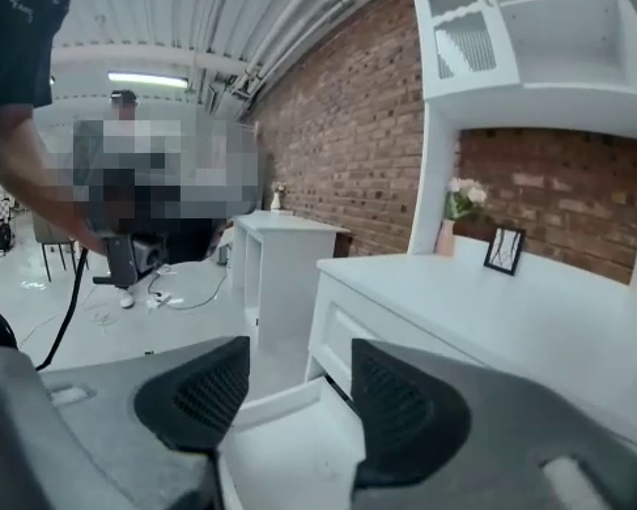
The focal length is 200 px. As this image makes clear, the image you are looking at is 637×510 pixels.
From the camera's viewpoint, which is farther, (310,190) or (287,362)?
(310,190)

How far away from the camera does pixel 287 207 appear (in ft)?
6.846

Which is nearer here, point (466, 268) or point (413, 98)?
point (466, 268)

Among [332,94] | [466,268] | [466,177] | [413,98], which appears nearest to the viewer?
[466,268]

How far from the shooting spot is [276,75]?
82.62 inches

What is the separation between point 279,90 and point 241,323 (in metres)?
2.868

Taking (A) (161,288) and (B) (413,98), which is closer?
(B) (413,98)

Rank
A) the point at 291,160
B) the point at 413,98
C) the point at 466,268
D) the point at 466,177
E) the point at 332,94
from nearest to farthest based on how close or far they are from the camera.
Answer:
the point at 466,268 → the point at 466,177 → the point at 413,98 → the point at 332,94 → the point at 291,160

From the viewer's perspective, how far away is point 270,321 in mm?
1150

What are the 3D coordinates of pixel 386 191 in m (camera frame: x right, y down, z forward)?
(0.394, -0.357, 1.079)

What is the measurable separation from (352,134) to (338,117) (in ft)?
0.825

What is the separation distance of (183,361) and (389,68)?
1.548 m

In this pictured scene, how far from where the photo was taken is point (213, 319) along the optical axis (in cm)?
130.9

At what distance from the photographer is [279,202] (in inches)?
83.34

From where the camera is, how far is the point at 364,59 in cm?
103.5

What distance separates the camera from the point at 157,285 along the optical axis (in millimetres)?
1533

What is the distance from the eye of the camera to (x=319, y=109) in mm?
1501

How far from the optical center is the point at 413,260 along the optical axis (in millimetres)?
592

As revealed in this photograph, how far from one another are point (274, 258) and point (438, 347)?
0.897m

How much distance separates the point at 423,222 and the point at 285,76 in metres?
2.730

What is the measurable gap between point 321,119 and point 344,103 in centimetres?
30.5

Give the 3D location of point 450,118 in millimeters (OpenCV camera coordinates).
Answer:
(520, -506, 590)

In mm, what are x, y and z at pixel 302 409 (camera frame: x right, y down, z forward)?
(-34, 421, 468)
